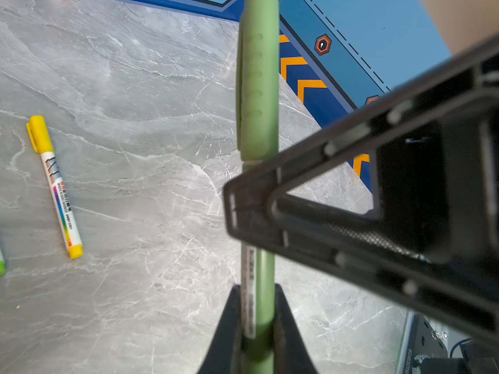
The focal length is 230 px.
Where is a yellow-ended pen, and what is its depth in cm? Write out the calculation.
Position in the image: (35, 126)
Opposite edges: (33, 116), (76, 257)
Size in the image = sqrt((76 - 33)^2 + (257 - 116)^2) = 147 px
Real size ≈ 14.1 cm
Depth = focal length * real size / size in the image = 230 * 14.1 / 147 = 22.1 cm
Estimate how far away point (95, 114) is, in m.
0.276
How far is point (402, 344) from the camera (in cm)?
35.7
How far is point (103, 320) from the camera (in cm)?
18.9
